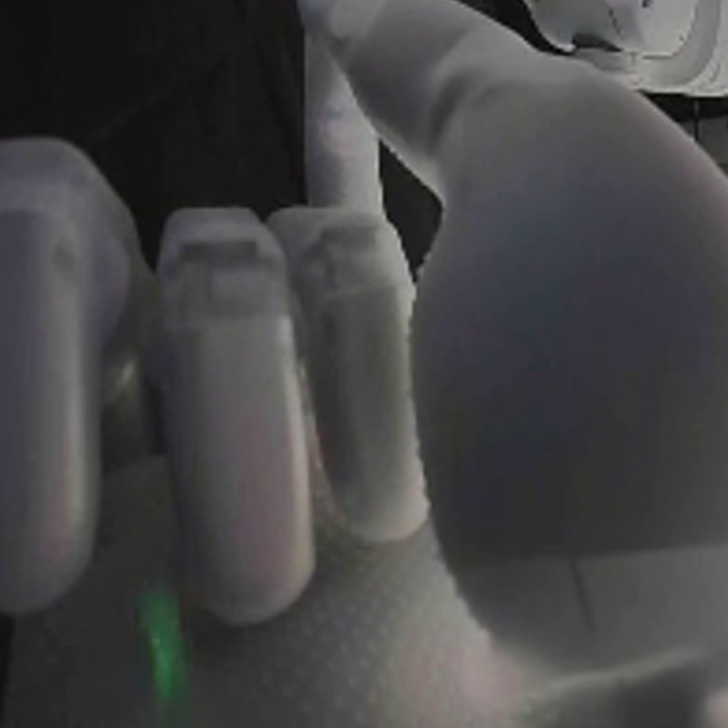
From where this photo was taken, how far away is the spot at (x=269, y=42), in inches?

Approximately 34.6 inches.

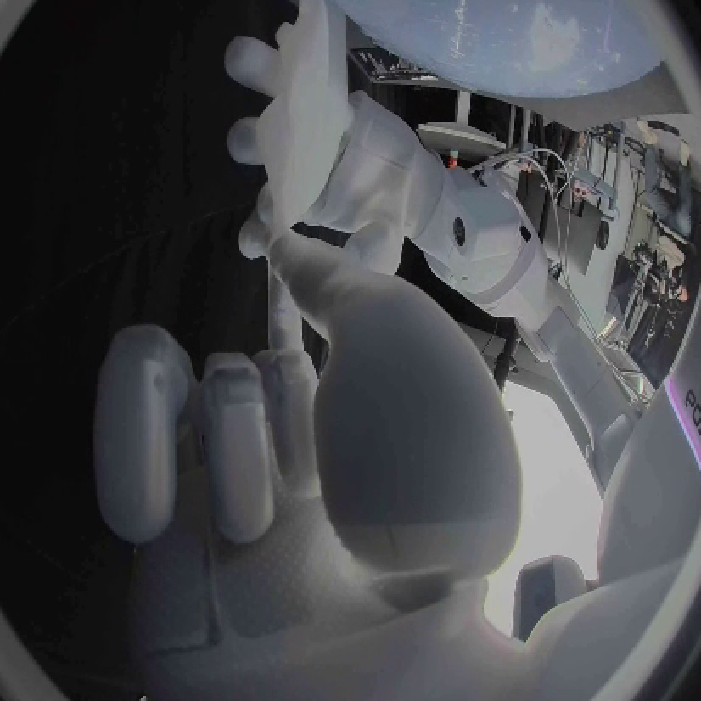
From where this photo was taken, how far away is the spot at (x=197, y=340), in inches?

Approximately 21.5 inches.

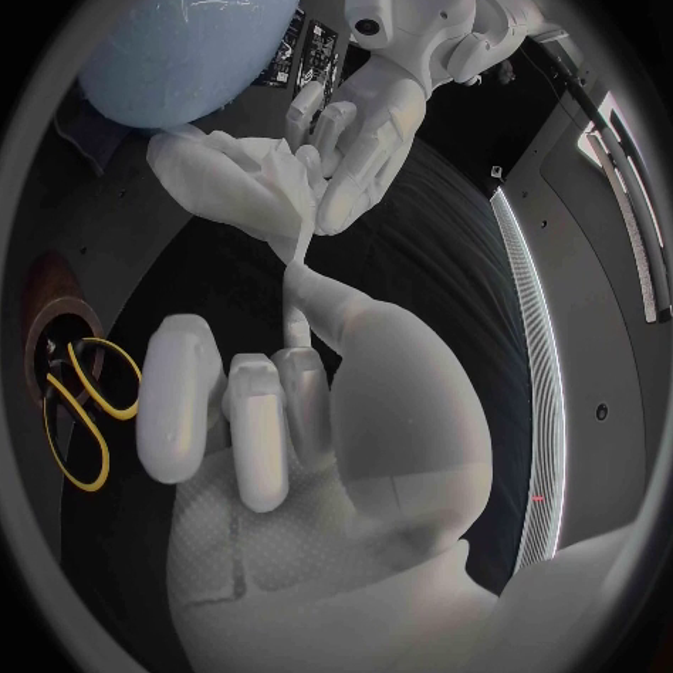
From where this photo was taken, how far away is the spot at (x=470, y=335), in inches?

Approximately 32.5 inches.

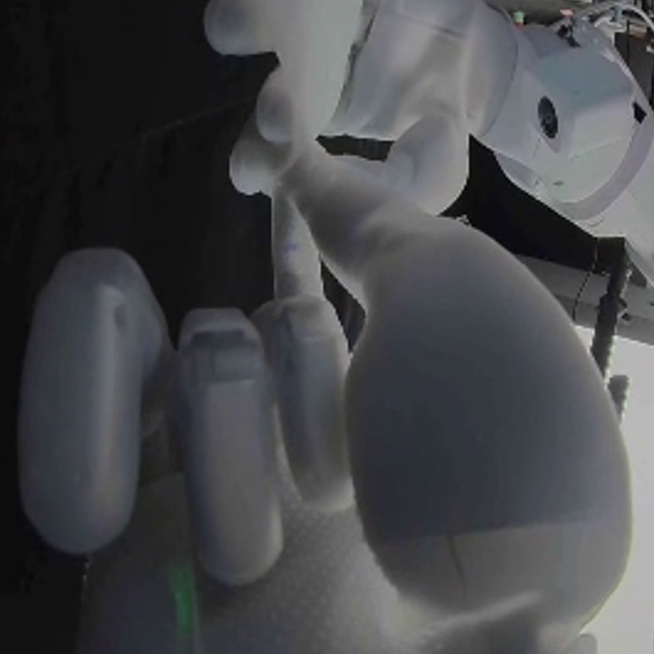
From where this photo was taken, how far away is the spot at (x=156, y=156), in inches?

Approximately 19.6 inches.

